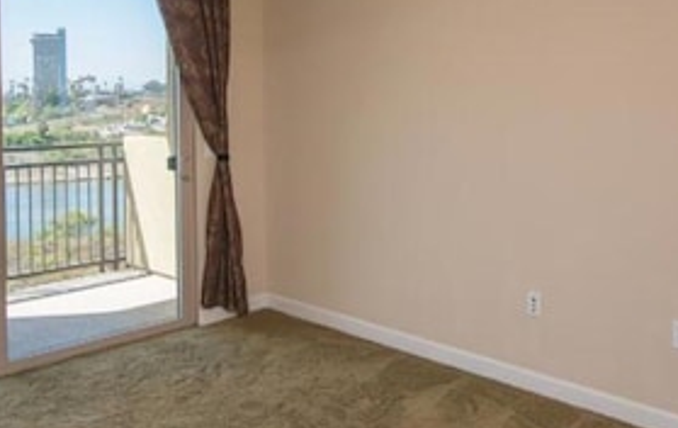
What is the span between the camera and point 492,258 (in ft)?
13.9

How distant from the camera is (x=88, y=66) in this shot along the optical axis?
4519mm

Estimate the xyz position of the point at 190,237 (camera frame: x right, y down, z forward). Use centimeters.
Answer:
(-96, 15, 508)

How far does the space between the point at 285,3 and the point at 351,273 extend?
1797mm

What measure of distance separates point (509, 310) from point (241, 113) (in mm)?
2211

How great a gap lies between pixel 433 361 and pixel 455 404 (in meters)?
0.63

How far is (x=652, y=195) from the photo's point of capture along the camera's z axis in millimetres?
3590

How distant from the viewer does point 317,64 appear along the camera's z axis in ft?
16.5

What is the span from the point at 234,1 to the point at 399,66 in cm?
133

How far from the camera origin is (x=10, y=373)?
4189 mm

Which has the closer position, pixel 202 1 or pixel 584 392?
pixel 584 392

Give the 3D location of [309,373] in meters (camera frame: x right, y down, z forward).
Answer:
(-0.16, 0.84, 4.29)

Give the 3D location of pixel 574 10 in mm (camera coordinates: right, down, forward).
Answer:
(1077, -938, 3737)

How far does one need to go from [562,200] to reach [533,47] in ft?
2.46

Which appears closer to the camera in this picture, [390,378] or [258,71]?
[390,378]

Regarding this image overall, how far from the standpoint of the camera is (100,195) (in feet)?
17.1

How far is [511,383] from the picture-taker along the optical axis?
4.16 m

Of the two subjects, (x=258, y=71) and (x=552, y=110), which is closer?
(x=552, y=110)

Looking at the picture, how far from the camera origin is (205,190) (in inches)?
202

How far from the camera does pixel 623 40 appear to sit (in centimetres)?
360

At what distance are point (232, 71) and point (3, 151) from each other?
1.65 meters
